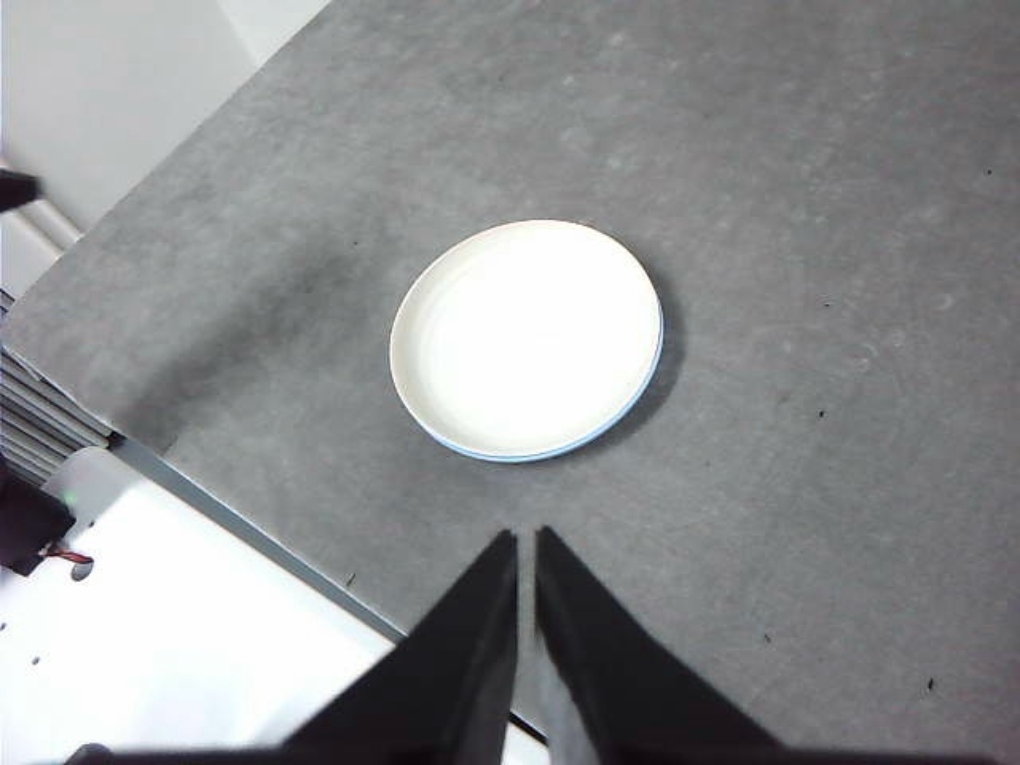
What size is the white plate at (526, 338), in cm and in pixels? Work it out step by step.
True span: about 20.1 cm
Edge pixels: (403, 402), (648, 279)
Apparent span = sqrt((648 - 403)^2 + (402 - 279)^2) = 274 px
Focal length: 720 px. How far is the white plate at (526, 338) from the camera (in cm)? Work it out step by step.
Depth = focal length * true span / apparent span = 720 * 20.1 / 274 = 52.8 cm
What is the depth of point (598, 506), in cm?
46.8
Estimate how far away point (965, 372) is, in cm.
45.2
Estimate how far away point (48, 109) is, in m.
1.265
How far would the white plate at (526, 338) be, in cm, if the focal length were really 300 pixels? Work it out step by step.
Depth = focal length * true span / apparent span = 300 * 20.1 / 274 = 22.0 cm
